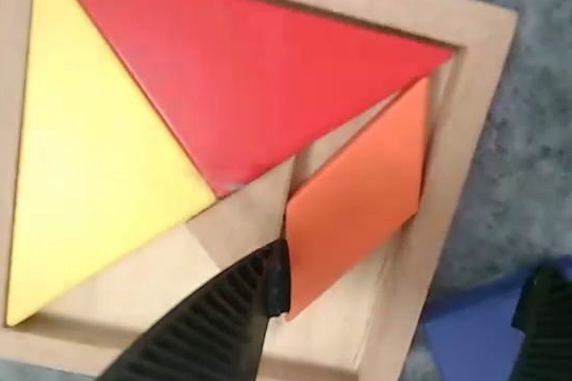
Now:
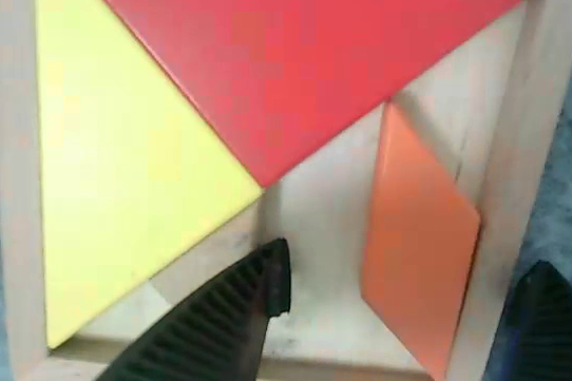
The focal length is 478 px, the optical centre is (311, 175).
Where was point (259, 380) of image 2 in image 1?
hidden
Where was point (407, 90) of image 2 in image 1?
moved
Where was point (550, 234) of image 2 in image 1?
[486, 225]
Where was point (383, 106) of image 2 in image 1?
moved
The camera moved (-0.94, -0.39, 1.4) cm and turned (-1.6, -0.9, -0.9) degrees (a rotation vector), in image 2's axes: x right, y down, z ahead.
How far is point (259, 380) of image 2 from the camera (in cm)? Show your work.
In image 1: hidden, so can't triangulate
Depth ≈ 13.1 cm
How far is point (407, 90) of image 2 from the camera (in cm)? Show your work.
In image 1: it moved, so can't triangulate
Depth ≈ 11.6 cm
